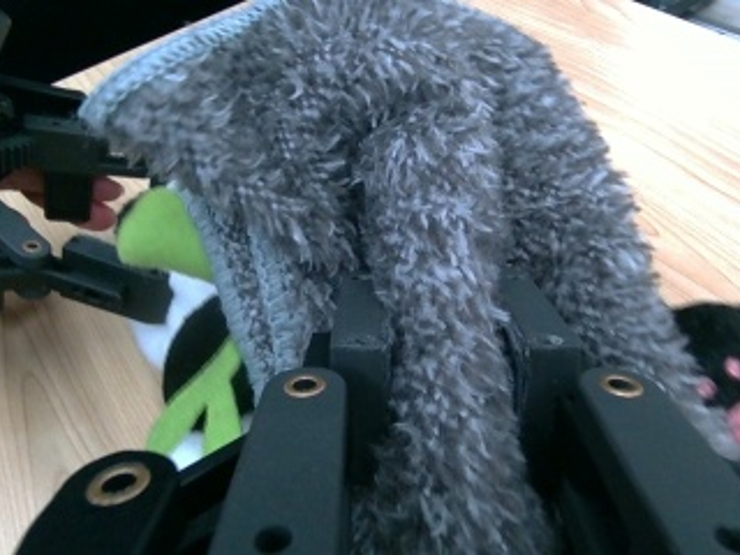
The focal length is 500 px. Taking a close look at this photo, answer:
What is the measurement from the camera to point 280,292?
102 mm

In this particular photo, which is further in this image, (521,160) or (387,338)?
(521,160)

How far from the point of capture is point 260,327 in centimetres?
10.6

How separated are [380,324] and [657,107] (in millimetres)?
304

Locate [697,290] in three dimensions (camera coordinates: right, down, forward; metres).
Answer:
(0.151, 0.006, 0.224)

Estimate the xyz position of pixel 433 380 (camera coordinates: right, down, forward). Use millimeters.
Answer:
(10, 15, 75)

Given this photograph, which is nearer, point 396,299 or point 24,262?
point 396,299

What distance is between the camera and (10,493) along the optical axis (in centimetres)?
21.3

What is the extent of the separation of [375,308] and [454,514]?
0.110 feet

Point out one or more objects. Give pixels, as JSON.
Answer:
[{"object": "shaggy grey cloth", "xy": [389, 174]}]

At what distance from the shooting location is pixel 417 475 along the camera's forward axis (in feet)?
0.235

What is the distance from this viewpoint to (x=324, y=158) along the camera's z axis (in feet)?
0.302

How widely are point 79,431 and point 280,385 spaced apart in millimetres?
201

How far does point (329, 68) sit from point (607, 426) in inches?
2.90

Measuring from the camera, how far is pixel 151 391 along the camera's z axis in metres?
0.232

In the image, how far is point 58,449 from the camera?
0.222 metres

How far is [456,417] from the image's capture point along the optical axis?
0.072 m

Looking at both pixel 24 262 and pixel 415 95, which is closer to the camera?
pixel 415 95
